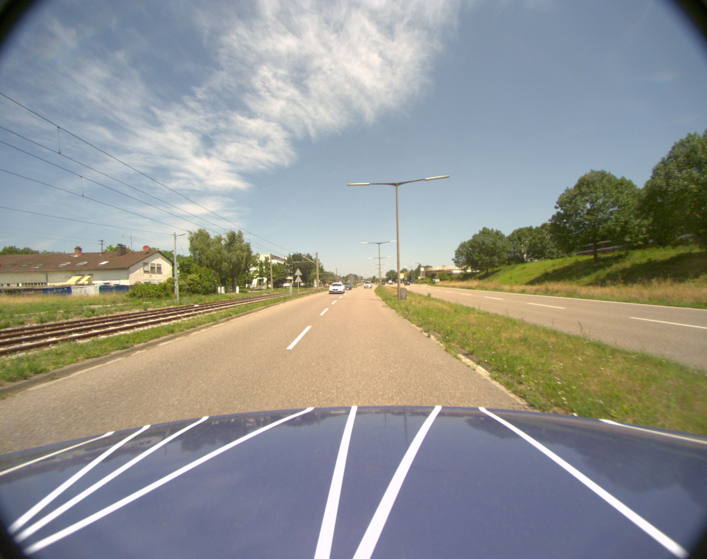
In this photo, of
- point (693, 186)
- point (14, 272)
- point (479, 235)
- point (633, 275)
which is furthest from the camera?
point (479, 235)

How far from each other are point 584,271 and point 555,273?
431 cm

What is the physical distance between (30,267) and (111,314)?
117 ft

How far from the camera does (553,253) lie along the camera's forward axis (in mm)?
47589

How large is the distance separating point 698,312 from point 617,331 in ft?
19.3

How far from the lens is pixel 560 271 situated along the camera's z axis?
104 ft

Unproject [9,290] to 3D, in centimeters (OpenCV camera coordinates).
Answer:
(-4164, 104, 2991)

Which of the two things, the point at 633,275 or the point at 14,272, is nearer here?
the point at 633,275

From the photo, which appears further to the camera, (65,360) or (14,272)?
(14,272)

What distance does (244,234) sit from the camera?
50.0m

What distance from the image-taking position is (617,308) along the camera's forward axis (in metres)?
11.5

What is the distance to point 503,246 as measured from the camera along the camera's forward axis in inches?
2028

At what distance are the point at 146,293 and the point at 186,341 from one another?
24.5m

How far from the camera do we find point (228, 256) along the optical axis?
155 ft

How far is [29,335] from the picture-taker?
9.54m

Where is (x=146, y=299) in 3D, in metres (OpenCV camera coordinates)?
(-21.08, 1.68, 25.12)

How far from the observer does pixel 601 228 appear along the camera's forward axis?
24.9m

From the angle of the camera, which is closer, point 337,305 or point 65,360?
point 65,360

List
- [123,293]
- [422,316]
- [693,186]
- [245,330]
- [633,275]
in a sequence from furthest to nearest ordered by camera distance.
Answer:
[123,293] → [633,275] → [693,186] → [422,316] → [245,330]

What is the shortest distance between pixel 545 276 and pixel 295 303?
106 ft

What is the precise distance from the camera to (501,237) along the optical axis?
53006 mm

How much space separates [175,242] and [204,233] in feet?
70.1

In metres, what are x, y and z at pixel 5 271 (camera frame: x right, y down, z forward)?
(-45.56, -1.41, 32.33)
